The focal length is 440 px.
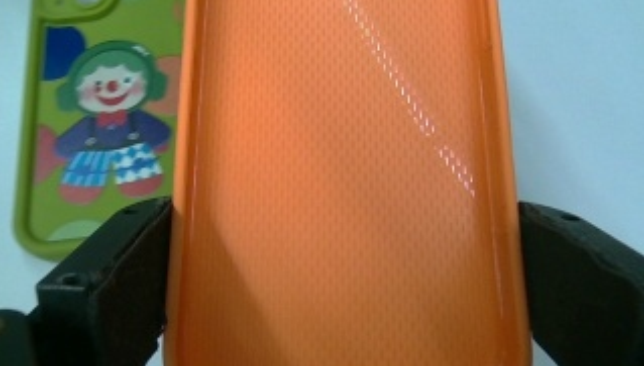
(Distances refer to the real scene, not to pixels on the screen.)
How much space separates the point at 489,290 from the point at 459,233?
0.01 metres

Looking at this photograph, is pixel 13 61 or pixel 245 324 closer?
pixel 245 324

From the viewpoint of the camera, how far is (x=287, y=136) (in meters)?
0.09

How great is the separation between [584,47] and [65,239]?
249 mm

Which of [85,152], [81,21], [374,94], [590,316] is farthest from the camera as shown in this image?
[81,21]

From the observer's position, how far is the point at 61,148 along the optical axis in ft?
0.57

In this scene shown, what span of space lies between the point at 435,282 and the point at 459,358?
14 mm

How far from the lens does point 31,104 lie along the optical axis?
18.1 cm

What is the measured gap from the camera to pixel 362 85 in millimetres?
95

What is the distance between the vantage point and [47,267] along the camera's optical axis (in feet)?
0.56

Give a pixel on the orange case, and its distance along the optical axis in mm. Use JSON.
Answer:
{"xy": [346, 180], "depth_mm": 89}

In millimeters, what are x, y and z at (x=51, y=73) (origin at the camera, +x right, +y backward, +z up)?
(-119, -186, 48)

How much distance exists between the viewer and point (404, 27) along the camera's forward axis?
0.10 m

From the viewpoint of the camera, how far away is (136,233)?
0.07 m

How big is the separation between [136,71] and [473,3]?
14.6 centimetres

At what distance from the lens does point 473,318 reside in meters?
0.08

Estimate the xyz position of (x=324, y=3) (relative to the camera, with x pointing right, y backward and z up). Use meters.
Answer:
(0.000, -0.099, 0.040)

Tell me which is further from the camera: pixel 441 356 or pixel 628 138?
pixel 628 138
